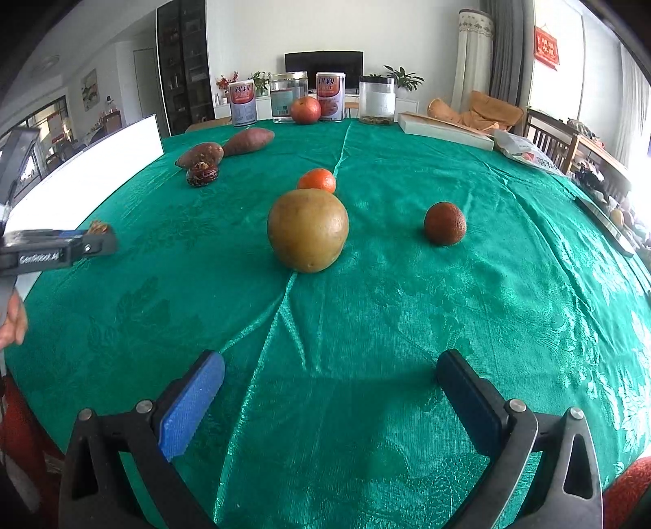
Q1. Turn the image upside down: which of the red-orange fruit seen at (305, 109) or the large yellow-green fruit seen at (307, 229) would now appear lower?
A1. the red-orange fruit

Q2. In a re-render with exponential distance fog, which would show weaker contrast, the red-orange fruit seen at (305, 109) or the small reddish-brown fruit seen at (444, 223)?
A2. the red-orange fruit

Q3. If the image were rotated 180 degrees in its own plane, which side of the tangerine seen at (317, 180) would the small reddish-brown fruit seen at (444, 223) be on, right or left?
A3. left

Q4. Measuring horizontal pixel position from the image's left edge, is the small reddish-brown fruit seen at (444, 223) farther from that edge than the tangerine seen at (317, 180)?
A4. yes

Q5. Would a student be correct in claiming the camera is closer to the small reddish-brown fruit seen at (444, 223) than to the red-orange fruit seen at (305, 109)?
A5. yes

